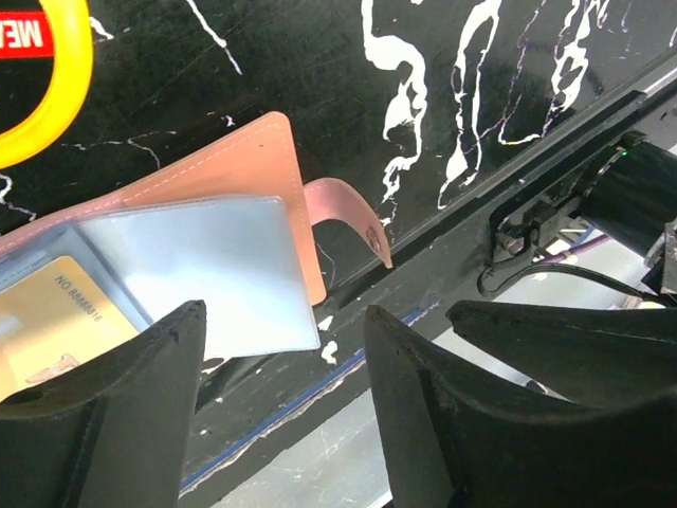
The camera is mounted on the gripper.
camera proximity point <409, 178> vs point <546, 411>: Point <546, 411>
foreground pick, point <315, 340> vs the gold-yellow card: The gold-yellow card
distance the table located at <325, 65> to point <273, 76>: 2.0cm
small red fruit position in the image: No small red fruit visible
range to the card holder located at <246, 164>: 14.9cm
